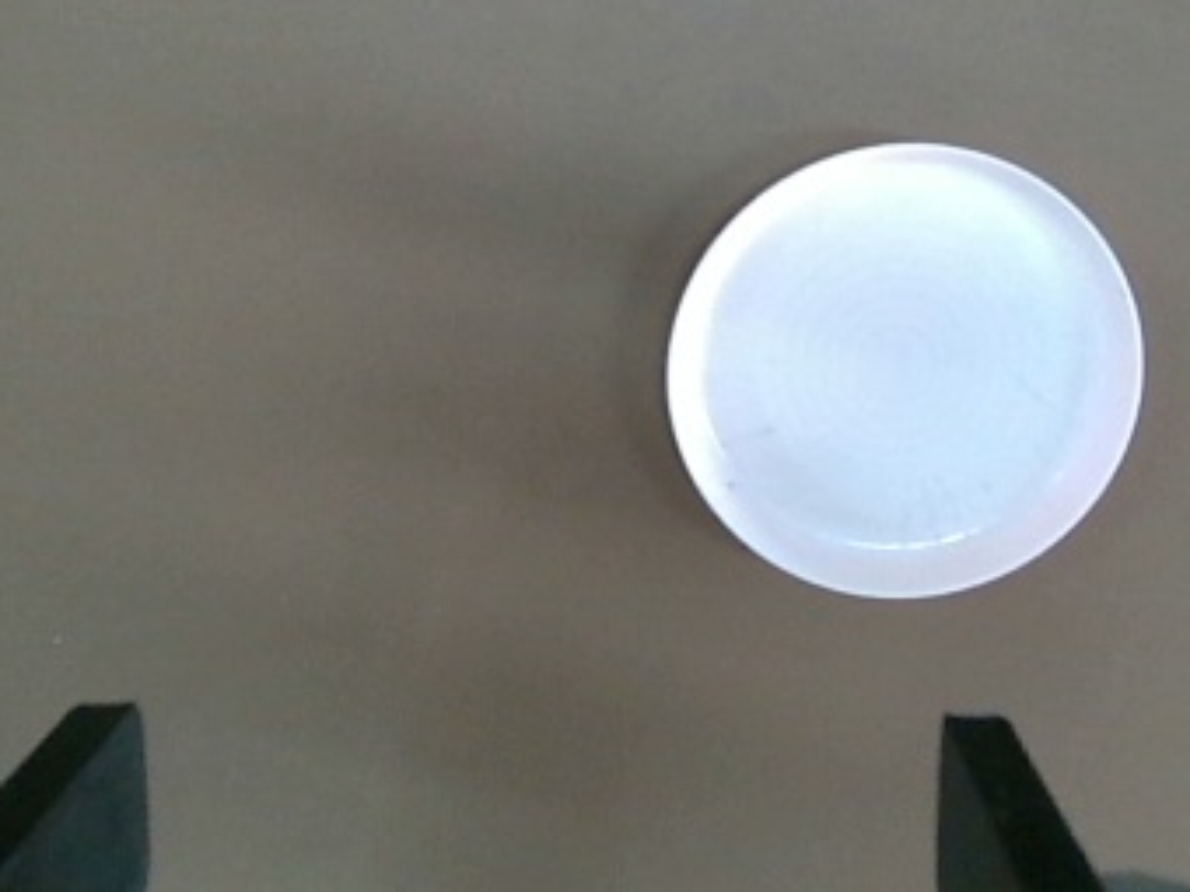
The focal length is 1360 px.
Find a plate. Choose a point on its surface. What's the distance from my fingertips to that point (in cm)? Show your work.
Where the fingertips would meet: pixel (556, 746), depth ≈ 16.4 cm
Plate: pixel (904, 344), depth ≈ 54.1 cm
Forward = object depth - fingertip depth = 54.1 - 16.4 = 37.7 cm
Right of the fingertips ≈ 11.4 cm
Down from the fingertips ≈ -2.4 cm
Straight-line distance = √(forward² + right² + down²) = √(37.7² + 11.4² + (-2.4)²) = 39.5 cm
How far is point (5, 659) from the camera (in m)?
0.585
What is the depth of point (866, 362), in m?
0.543
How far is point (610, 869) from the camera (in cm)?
59.8
